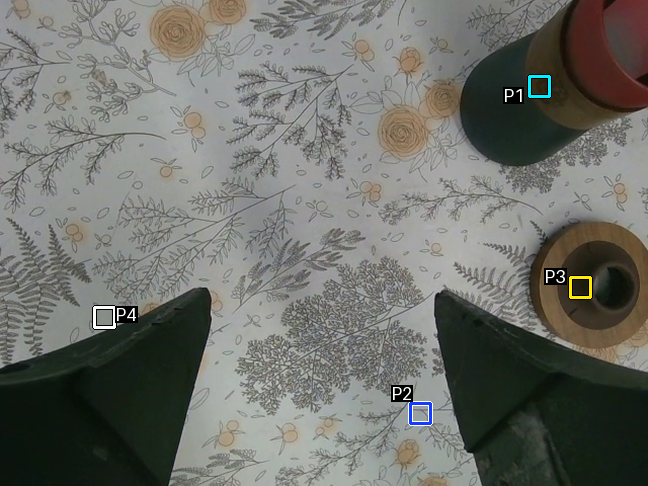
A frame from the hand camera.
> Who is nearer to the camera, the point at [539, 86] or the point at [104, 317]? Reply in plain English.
Between the point at [539, 86] and the point at [104, 317], the one that comes first in depth is the point at [539, 86].
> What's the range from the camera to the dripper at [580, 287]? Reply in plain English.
In camera coordinates, the dripper at [580, 287] has a depth of 29.8 cm.
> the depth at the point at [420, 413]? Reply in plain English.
The point at [420, 413] lies at roughly 30.6 cm from the camera.
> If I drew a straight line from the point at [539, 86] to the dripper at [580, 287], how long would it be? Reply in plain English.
The straight-line distance between the point at [539, 86] and the dripper at [580, 287] is 16.0 cm.
